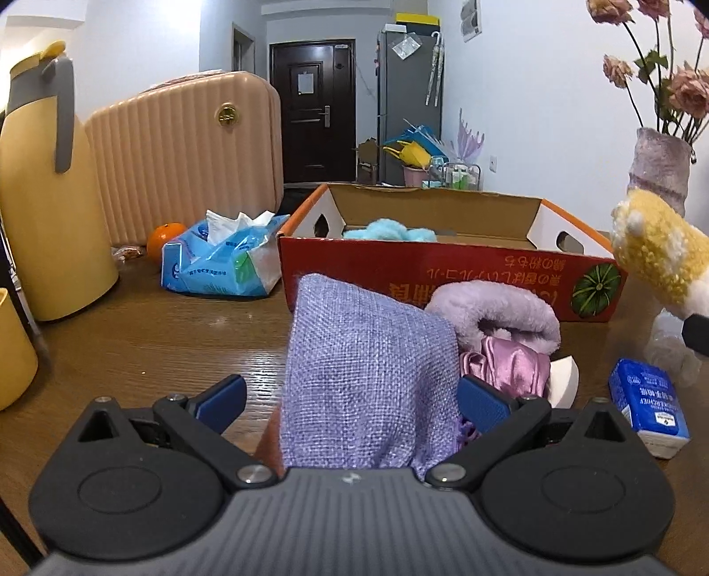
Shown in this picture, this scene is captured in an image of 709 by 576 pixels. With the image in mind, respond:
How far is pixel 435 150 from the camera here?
85.78 inches

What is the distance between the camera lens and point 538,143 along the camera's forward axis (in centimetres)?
114.7

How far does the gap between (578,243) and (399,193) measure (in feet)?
0.817

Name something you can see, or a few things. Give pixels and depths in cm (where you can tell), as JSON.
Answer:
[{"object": "wooden table", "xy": [155, 336], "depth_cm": 25.4}, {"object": "blue tissue packet", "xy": [648, 407]}, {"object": "red cardboard box", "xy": [451, 279]}, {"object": "tissue pack", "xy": [222, 261], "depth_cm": 30.1}, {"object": "purple woven pouch", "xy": [368, 376], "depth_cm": 12.3}]

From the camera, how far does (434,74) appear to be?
2.340m

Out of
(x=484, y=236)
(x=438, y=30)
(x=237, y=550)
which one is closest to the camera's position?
(x=237, y=550)

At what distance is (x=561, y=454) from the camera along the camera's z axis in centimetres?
5.8

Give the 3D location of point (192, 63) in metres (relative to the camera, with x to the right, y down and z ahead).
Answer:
(-1.230, -1.790, 1.858)

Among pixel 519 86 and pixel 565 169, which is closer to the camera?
pixel 565 169

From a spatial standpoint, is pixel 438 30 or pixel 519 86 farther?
pixel 438 30

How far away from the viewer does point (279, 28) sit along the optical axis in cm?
328.0

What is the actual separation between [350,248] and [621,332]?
0.278 m

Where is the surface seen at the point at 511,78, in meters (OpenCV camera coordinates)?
(0.785, -1.078, 1.245)

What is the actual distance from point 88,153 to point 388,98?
9.072ft

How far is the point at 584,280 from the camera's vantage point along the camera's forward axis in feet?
0.797

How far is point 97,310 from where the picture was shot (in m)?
0.289

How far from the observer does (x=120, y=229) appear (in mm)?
402
